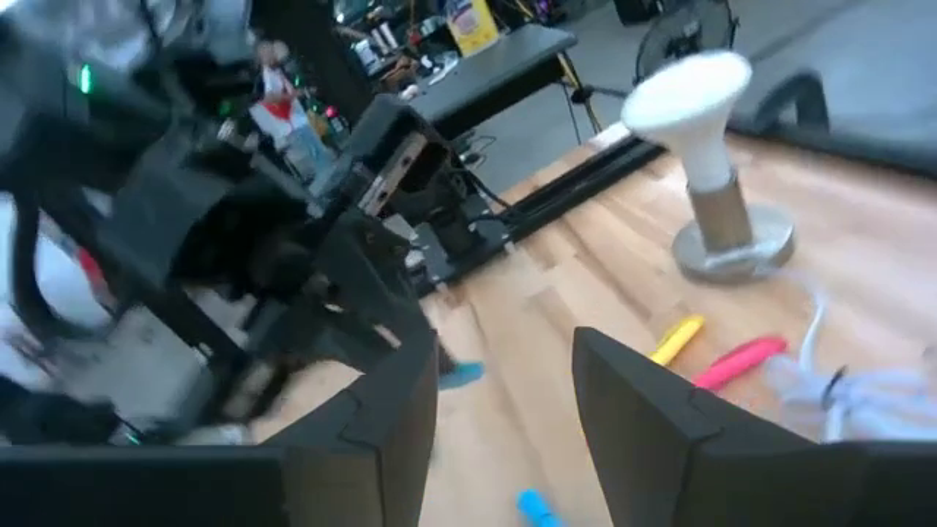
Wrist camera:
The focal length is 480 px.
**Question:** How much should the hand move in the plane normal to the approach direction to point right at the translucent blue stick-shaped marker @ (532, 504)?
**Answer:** 36 millimetres right, 209 millimetres down

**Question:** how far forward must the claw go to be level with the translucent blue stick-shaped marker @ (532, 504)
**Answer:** 149 millimetres

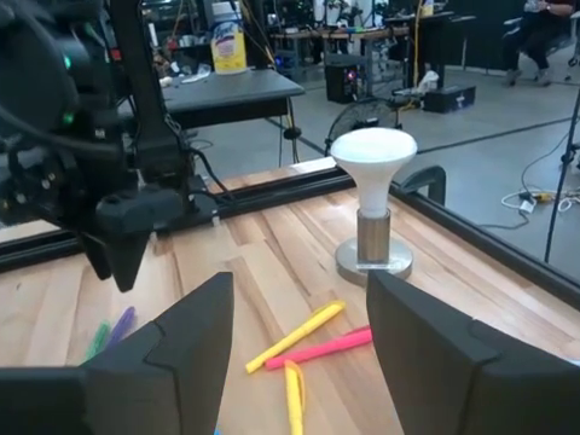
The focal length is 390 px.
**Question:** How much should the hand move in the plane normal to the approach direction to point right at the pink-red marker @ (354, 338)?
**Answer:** 79 millimetres right, 195 millimetres down

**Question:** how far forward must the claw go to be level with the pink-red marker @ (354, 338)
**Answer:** 232 millimetres

